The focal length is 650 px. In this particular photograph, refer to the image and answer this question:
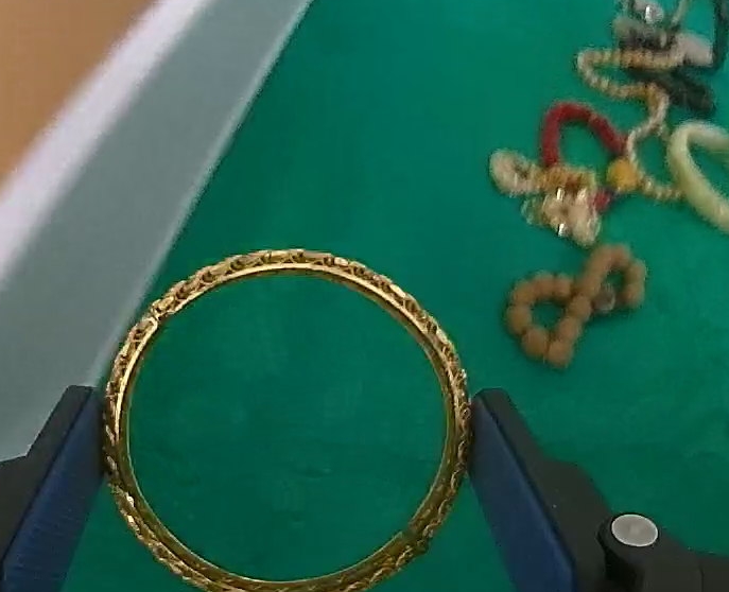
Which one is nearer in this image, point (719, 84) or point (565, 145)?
point (565, 145)

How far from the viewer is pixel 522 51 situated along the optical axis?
14.67 inches

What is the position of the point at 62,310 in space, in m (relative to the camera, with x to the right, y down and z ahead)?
(-0.082, 0.005, 0.166)

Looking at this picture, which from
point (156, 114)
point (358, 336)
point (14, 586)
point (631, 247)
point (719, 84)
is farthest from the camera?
point (719, 84)

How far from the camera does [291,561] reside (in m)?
0.198

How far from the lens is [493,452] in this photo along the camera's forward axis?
10.7 centimetres

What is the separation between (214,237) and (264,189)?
0.111 feet

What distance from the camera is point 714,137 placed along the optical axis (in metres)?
0.348

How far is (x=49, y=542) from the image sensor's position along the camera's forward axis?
0.267ft

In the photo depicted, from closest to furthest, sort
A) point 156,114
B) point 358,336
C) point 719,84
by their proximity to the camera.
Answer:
point 156,114, point 358,336, point 719,84

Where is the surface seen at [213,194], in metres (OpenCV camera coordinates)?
(-0.064, -0.043, 0.272)

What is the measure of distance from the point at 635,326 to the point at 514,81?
16.0cm

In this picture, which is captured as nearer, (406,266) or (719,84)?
(406,266)

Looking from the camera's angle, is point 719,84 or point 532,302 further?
point 719,84

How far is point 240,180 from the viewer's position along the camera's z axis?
0.279m

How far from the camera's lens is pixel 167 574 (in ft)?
0.615

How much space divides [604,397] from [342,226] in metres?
0.131

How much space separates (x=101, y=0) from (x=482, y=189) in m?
0.241

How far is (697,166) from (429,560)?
27.2cm

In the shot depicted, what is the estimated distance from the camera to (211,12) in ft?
0.664

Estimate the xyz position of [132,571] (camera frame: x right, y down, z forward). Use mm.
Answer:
(-70, 89, 186)

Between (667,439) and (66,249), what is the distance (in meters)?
0.232

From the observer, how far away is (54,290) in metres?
0.158
